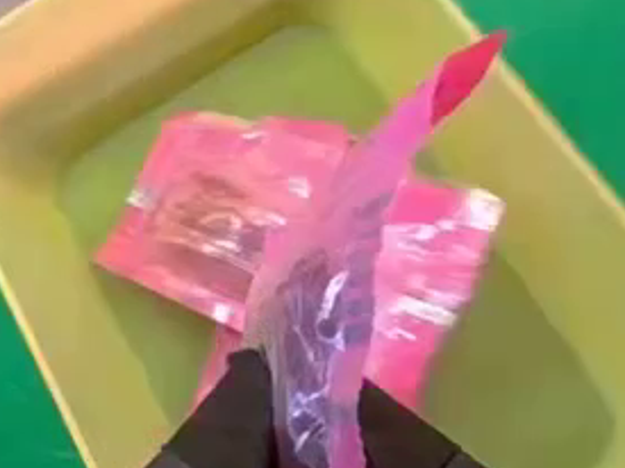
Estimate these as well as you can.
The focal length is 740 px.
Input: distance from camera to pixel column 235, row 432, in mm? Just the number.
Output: 78
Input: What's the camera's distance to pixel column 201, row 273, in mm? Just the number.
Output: 220
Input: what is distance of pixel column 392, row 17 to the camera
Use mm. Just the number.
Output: 211
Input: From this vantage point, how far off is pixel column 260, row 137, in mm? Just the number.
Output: 219
